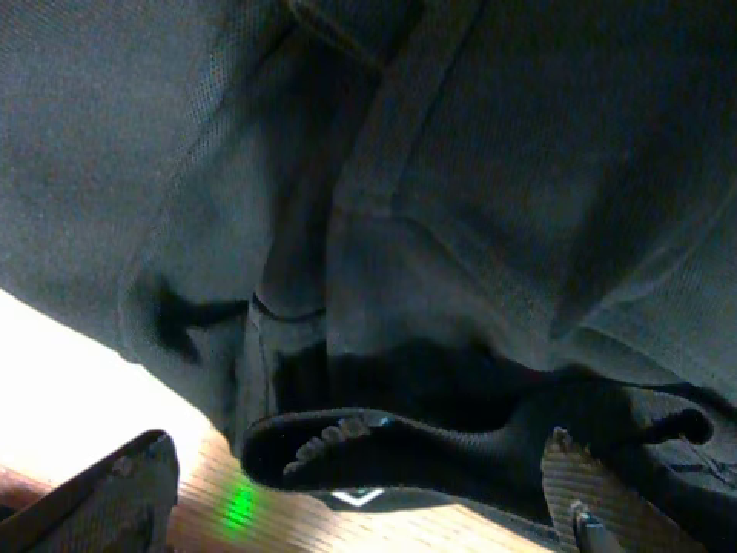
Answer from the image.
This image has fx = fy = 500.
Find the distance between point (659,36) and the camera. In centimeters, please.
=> 9 cm, roughly.
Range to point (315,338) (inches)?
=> It's about 5 in away.
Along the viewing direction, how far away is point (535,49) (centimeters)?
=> 10 cm.
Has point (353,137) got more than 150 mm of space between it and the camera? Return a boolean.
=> False
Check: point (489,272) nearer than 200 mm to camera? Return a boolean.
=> True
